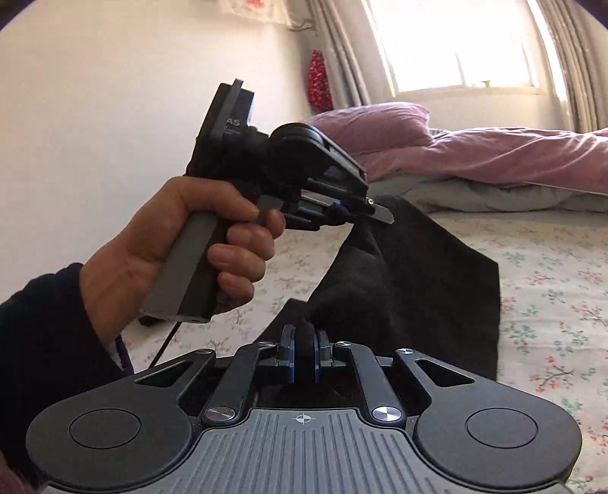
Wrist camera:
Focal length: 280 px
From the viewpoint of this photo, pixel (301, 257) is 643 mm away.
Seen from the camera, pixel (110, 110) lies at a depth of 1009 mm.
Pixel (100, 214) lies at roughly 1083 mm from the camera.
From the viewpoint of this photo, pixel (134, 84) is 1079 mm away.
